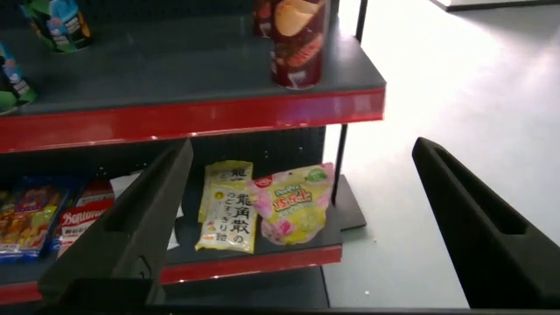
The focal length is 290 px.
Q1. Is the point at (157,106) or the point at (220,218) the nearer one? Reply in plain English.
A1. The nearer one is the point at (157,106).

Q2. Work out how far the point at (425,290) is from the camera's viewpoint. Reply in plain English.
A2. 42.4 in.

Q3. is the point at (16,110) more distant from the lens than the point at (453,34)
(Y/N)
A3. N

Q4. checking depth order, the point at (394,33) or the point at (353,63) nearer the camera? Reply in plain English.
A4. The point at (353,63) is closer to the camera.

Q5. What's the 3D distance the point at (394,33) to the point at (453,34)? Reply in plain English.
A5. They're about 19.2 in apart.

